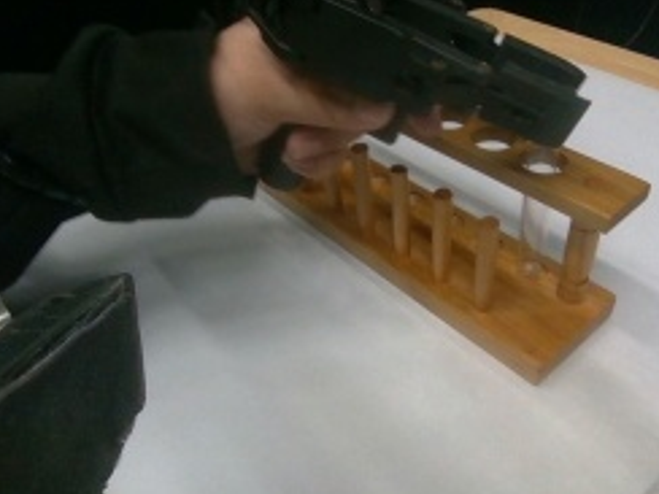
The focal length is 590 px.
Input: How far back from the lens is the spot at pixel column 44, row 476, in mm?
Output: 66 mm
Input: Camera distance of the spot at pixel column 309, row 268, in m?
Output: 0.359 m
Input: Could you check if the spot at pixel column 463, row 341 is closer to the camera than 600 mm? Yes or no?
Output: yes
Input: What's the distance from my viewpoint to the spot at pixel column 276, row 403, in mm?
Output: 287 mm
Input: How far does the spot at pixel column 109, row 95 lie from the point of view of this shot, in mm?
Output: 272 mm
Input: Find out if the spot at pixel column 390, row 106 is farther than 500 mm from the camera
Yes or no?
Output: no
